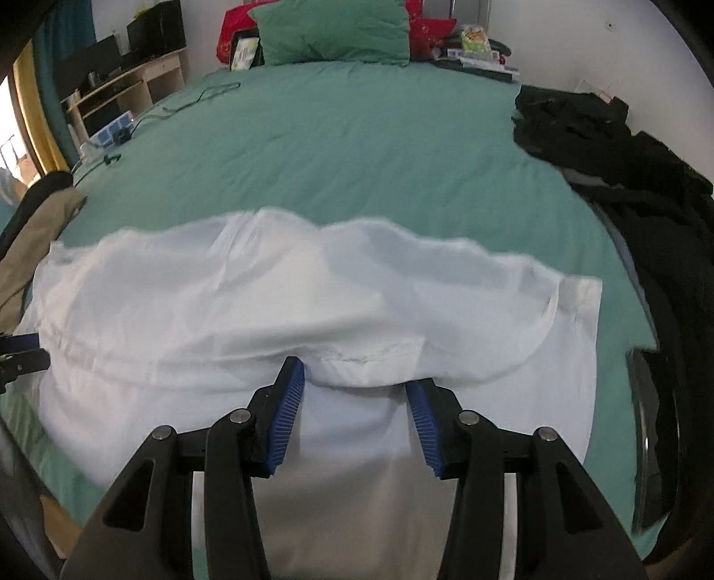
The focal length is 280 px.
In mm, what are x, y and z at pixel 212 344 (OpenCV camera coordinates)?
(-75, 26, 130)

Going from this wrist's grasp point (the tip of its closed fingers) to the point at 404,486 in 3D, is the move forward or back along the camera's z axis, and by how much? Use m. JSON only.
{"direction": "back", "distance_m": 0.027}

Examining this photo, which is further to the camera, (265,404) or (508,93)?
(508,93)

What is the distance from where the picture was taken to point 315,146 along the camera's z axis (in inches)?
11.63

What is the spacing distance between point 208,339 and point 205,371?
0.017 meters

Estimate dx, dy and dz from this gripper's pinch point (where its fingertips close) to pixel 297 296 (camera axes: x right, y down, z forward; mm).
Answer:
(-29, -36, 4)

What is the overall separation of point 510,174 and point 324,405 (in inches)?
12.77

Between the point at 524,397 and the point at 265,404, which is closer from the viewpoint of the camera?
the point at 265,404

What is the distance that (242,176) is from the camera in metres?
0.263

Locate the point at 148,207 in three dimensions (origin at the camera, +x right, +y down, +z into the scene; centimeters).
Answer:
(-24.3, -10.4, 24.7)

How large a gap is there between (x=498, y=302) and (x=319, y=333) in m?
0.110

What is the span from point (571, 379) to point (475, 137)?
353 mm

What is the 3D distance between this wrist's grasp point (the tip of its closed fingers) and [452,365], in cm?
4.9

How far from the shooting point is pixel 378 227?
0.543 ft

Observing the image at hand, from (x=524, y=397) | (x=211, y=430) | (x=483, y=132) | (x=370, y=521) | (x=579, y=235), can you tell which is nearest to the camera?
(x=211, y=430)

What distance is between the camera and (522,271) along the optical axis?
16.1 cm

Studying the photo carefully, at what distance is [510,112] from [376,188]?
1.651ft

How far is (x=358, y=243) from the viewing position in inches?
6.01

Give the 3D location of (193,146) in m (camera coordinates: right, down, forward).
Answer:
(-0.254, -0.237, 0.335)

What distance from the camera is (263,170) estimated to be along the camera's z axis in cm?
26.7

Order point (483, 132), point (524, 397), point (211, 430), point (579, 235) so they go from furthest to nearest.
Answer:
point (483, 132) → point (579, 235) → point (524, 397) → point (211, 430)

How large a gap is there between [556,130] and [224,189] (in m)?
0.475

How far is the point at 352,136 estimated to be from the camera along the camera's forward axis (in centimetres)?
31.1

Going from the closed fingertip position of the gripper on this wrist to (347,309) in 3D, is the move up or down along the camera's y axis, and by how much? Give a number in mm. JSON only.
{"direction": "up", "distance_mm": 31}

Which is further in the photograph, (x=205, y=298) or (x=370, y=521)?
(x=205, y=298)

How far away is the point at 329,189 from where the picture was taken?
241mm

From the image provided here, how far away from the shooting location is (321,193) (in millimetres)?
237
